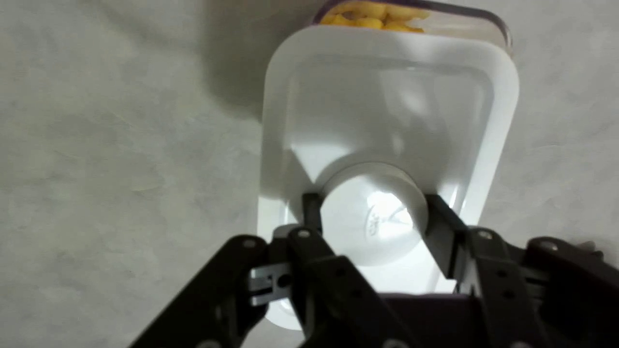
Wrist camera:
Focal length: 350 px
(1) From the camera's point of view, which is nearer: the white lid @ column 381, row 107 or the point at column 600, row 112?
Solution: the white lid @ column 381, row 107
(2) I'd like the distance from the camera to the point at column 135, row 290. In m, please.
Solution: 0.410 meters
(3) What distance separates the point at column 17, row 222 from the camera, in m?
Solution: 0.367 meters
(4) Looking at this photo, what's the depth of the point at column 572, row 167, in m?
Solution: 0.372 meters
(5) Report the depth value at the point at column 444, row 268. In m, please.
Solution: 0.142 meters
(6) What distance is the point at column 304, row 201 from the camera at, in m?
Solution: 0.159 meters
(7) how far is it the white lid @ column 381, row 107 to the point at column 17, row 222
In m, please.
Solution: 0.399 meters
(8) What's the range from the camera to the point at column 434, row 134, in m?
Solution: 0.175 meters
